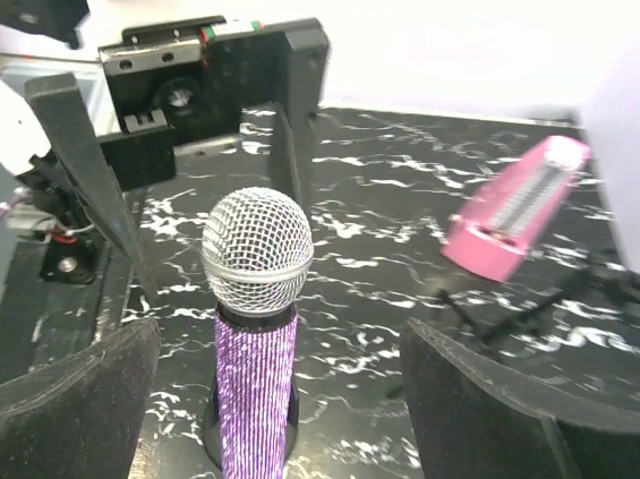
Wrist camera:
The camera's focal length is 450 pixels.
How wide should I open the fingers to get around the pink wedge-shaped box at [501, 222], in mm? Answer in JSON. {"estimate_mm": 90}
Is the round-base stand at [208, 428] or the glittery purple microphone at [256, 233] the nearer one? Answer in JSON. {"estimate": "glittery purple microphone"}
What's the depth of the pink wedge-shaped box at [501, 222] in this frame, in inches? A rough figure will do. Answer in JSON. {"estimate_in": 22}
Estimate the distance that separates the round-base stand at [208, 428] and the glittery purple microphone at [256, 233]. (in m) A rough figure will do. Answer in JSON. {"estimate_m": 0.39}
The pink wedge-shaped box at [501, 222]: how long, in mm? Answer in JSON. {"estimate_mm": 203}
